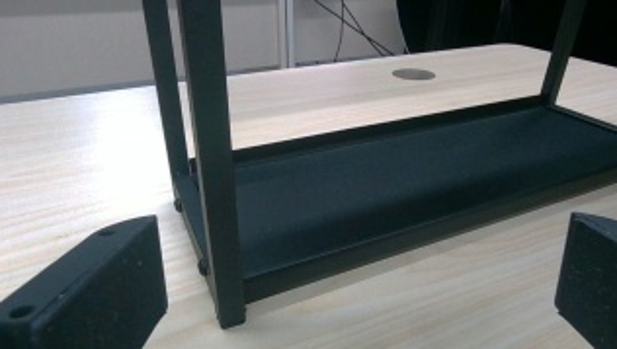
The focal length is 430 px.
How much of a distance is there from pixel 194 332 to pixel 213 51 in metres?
0.081

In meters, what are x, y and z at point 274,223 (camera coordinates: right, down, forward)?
(-0.013, 0.018, 0.158)

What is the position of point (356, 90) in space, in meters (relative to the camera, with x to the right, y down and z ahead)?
(0.038, -0.066, 0.337)

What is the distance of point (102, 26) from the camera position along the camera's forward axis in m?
1.184

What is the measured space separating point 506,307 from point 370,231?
5.2 centimetres

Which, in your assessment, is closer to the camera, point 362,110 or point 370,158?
point 370,158

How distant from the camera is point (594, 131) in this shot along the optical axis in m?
0.231

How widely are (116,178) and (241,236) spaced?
0.314 feet

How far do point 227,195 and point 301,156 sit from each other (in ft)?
0.331

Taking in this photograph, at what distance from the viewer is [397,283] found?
14.0 centimetres

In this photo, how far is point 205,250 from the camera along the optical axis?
140 mm

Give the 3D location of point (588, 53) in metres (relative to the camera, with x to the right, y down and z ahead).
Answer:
(0.603, -0.260, 0.896)

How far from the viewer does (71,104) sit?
0.314 metres

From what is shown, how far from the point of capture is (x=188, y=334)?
12.3 cm

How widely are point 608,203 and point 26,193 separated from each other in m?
0.266

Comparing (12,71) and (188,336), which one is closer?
(188,336)

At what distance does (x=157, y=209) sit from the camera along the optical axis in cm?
18.7

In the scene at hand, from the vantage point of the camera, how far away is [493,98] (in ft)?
1.057

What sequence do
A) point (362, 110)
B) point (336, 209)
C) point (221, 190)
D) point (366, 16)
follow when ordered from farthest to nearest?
point (366, 16) > point (362, 110) > point (336, 209) > point (221, 190)

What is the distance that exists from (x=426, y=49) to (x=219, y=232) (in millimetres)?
1217

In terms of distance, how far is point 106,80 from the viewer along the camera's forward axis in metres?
1.251

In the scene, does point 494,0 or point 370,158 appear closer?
point 370,158

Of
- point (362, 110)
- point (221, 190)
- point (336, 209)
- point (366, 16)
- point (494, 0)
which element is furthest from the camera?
point (366, 16)
